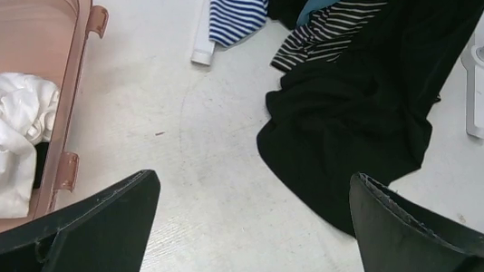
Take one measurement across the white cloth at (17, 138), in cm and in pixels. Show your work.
True size ≈ 16.8 cm
Opposite edges: (17, 73), (17, 217)
Size in the image = 217 − 73 = 144 px
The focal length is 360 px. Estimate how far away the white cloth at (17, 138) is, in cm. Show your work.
Depth = focal length × true size ÷ size in the image = 360 × 16.8 ÷ 144 = 42.0 cm
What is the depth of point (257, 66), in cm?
56.5
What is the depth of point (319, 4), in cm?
52.0
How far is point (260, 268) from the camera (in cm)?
44.5
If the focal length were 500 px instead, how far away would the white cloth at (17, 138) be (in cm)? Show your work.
Depth = focal length × true size ÷ size in the image = 500 × 16.8 ÷ 144 = 58.3 cm
